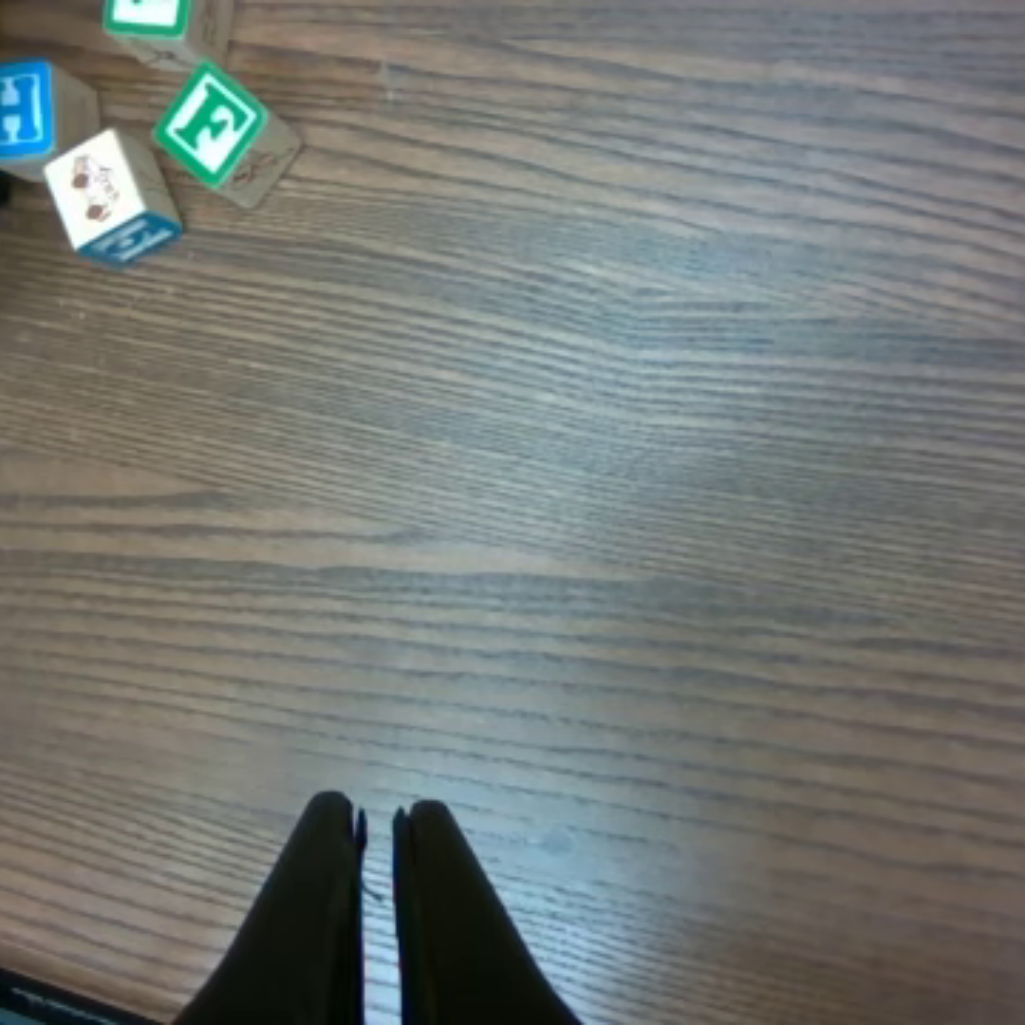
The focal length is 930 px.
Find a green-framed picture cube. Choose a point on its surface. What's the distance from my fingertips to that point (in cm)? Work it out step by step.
Where the fingertips would meet: at (399, 847), depth ≈ 9.5 cm
Green-framed picture cube: at (229, 140), depth ≈ 28.9 cm
Ahead = object depth − fingertip depth = 28.9 − 9.5 = 19.4 cm
Right of the fingertips ≈ -5.4 cm
Down from the fingertips ≈ -15.0 cm
Distance = √(ahead² + right² + down²) = √(19.4² + (-5.4)² + (-15.0)²) = 25.1 cm
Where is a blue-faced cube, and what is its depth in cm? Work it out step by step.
Pixel: (32, 101)
Opposite edges: (37, 61), (37, 180)
Apparent size = 180 − 61 = 119 px
Actual size ≈ 3.8 cm
Depth = focal length × actual size ÷ apparent size = 930 × 3.8 ÷ 119 = 29.7 cm
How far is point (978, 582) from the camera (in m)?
0.274
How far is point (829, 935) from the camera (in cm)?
28.9
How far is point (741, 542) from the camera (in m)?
0.289
